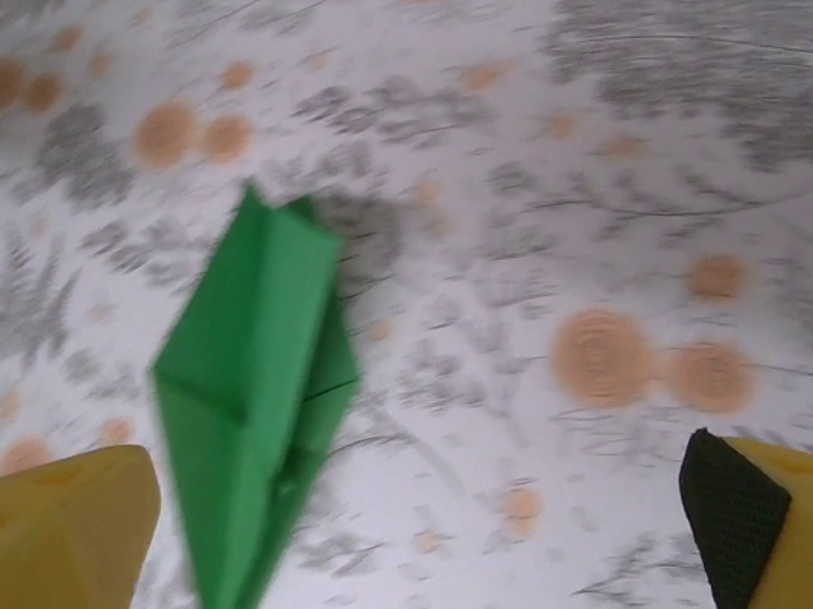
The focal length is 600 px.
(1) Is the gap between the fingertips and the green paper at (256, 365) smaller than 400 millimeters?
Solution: yes
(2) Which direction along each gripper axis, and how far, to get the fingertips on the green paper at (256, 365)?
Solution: left: 72 millimeters, then down: 88 millimeters, then forward: 147 millimeters
